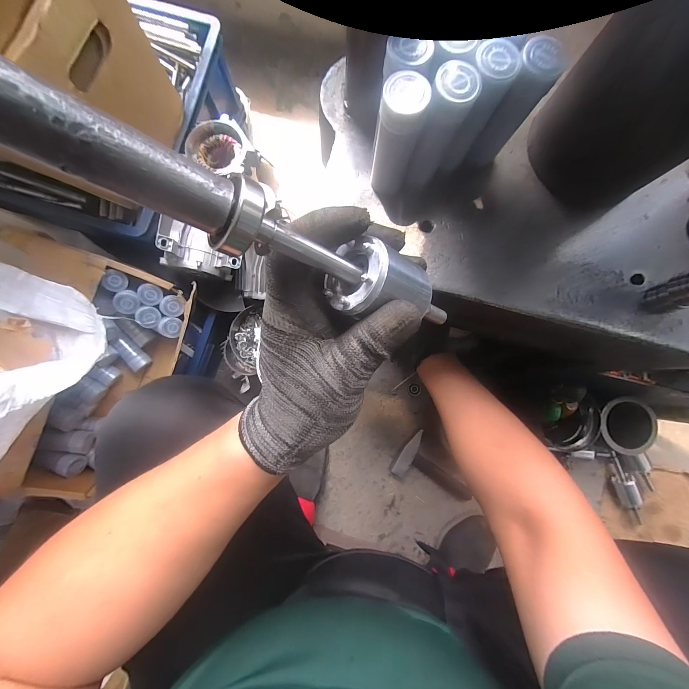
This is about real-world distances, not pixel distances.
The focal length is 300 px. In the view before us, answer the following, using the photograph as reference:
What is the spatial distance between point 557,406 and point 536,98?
448mm

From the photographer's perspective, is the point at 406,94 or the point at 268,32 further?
the point at 268,32

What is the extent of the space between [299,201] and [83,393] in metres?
0.64

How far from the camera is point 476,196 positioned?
0.32 metres

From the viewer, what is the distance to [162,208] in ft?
0.35

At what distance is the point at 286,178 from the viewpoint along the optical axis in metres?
0.80

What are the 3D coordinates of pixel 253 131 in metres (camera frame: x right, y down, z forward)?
(-0.235, -0.555, 0.790)

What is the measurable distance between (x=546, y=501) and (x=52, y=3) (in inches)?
25.85

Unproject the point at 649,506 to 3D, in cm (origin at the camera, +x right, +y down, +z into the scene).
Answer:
(71.3, 37.9, 71.1)

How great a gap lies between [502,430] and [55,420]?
64.6cm

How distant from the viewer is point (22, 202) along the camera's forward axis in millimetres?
485

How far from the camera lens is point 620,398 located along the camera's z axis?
591 millimetres

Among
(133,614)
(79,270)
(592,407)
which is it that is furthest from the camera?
(592,407)

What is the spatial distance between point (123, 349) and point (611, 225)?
0.72m

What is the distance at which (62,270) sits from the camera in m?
0.44

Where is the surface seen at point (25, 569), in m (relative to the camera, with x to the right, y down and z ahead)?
(-0.233, 0.164, 0.222)

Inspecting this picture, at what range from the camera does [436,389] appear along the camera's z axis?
0.43 m

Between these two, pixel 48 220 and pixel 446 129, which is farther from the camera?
pixel 48 220

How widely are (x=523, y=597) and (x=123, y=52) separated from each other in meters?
0.71

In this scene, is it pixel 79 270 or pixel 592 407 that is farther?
pixel 592 407

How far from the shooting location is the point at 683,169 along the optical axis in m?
0.33

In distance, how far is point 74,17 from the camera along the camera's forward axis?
1.011ft

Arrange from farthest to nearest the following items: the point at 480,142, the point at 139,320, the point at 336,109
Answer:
the point at 139,320 > the point at 336,109 > the point at 480,142
